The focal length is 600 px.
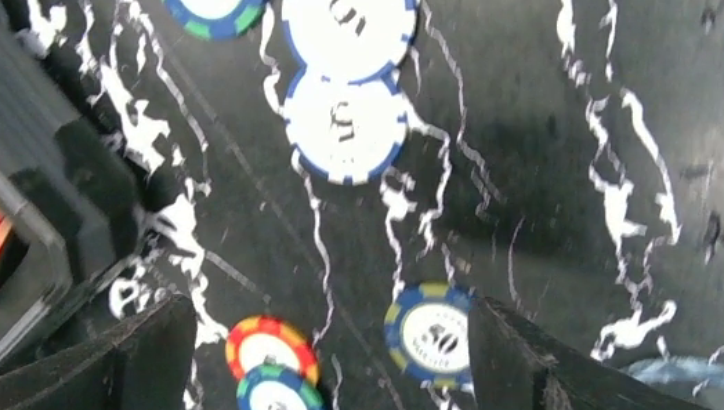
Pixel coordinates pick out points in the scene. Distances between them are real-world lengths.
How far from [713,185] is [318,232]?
0.391 feet

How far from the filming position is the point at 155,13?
199 mm

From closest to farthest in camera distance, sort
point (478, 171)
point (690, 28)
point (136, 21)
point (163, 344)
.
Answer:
point (163, 344) → point (690, 28) → point (478, 171) → point (136, 21)

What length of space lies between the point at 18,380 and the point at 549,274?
14.3 centimetres

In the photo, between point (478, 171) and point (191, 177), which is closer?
point (478, 171)

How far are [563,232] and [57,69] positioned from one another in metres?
0.186

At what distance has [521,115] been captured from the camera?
0.169 metres

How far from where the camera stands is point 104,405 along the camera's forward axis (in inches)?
3.68

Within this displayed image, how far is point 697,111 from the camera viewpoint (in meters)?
0.153

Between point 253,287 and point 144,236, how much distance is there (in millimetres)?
50

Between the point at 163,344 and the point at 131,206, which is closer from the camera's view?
the point at 163,344

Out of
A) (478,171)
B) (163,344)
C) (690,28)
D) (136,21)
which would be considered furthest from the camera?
(136,21)

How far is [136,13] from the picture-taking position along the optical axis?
0.201m

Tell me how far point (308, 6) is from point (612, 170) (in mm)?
97

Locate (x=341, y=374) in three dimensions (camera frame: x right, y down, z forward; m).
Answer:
(-0.008, 0.065, 0.225)

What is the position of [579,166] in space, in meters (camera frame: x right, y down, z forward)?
(0.061, -0.011, 0.168)

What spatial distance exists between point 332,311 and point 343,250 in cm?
2.6

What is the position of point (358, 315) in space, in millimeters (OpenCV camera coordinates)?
(-1, 40, 213)

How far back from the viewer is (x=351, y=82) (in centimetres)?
17.8

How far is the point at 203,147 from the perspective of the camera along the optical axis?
21.0cm

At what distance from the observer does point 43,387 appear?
0.084 m

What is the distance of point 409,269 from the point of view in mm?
199
